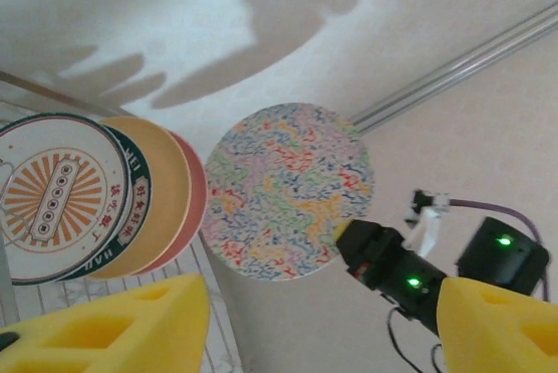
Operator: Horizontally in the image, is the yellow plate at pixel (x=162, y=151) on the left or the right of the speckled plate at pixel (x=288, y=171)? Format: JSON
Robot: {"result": "left"}
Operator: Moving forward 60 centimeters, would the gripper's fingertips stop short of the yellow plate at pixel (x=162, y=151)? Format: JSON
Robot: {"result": false}
